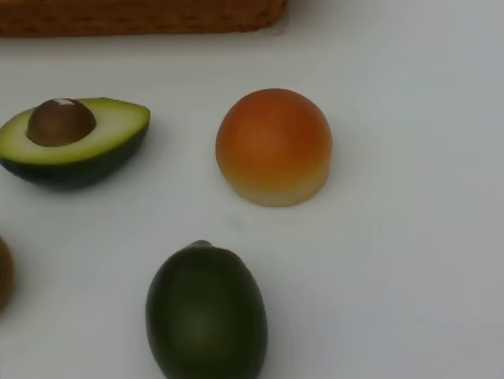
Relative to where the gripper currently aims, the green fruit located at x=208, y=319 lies 0.7 cm to the left and 14.9 cm down.
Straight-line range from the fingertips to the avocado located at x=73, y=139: 34.1 cm.
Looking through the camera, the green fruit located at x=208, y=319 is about 35.1 cm away.
